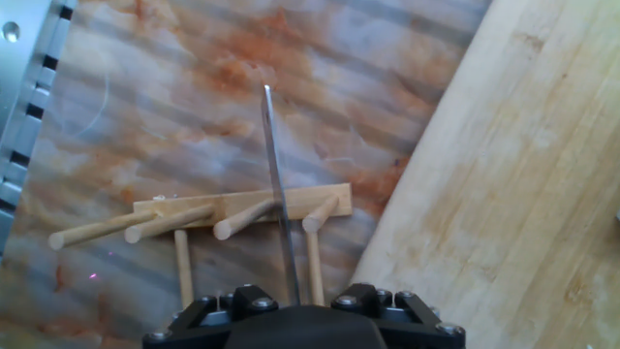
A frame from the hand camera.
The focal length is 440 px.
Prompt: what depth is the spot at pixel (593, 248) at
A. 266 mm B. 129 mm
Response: A.

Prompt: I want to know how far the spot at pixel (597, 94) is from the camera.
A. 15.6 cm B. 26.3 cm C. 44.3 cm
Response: B.

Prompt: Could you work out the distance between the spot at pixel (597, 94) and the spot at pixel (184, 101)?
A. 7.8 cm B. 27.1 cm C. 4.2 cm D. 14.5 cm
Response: B.

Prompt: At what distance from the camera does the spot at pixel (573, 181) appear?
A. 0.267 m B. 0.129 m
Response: A.

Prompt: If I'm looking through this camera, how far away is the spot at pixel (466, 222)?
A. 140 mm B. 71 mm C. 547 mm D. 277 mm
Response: D.

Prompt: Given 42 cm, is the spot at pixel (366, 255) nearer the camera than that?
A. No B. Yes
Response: B.

